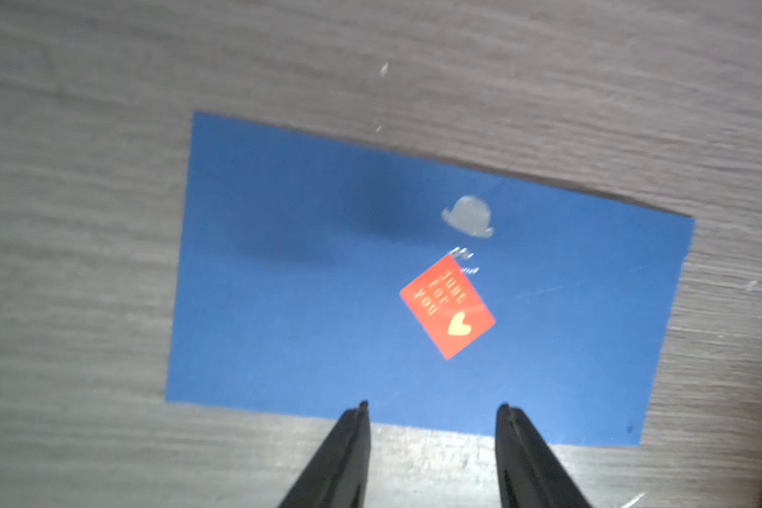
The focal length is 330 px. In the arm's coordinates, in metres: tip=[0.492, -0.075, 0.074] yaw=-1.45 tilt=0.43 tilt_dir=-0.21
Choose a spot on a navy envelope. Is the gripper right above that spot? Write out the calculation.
Navy envelope: at (316, 225)
Spot straight below the gripper: (406, 356)
Gap right in the picture ~ -0.037 m
Gap up in the picture ~ 0.054 m
Picture right, in the arm's axes = (cos(yaw), sin(yaw)) = (cos(-1.45), sin(-1.45)) = (0.121, -0.993)
Picture up, in the arm's axes = (-sin(yaw), cos(yaw)) = (0.993, 0.121)
Move = gap right * picture right + gap up * picture up = -0.037 * (0.121, -0.993) + 0.054 * (0.993, 0.121) = (0.049, 0.043) m
New position = tip + move = (0.492, -0.075) + (0.049, 0.043) = (0.541, -0.032) m
Distance to move = sqrt(0.049**2 + 0.043**2) = 0.065 m
Lined up (within 0.02 m)? 0.065 >= 0.02, so no
